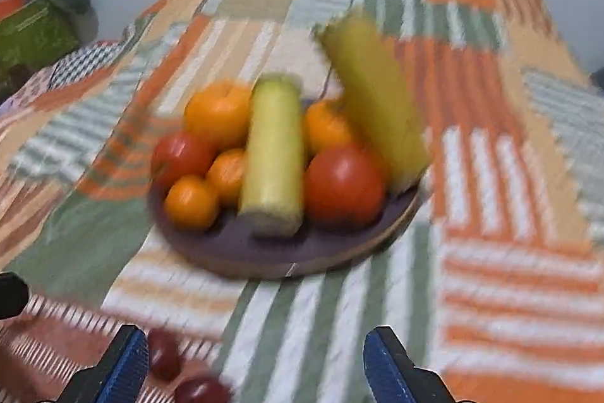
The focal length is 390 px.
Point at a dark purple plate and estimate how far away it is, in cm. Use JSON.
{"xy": [231, 250], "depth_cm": 23.4}
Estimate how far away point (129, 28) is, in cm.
60.1
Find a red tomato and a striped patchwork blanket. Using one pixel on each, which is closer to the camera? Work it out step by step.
Red tomato: pixel (344, 182), depth ≈ 20.7 cm
Striped patchwork blanket: pixel (543, 282), depth ≈ 18.1 cm
Comparison: 18.1 < 20.7
Closer: striped patchwork blanket
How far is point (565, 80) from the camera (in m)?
0.34
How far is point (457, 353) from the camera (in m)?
0.16
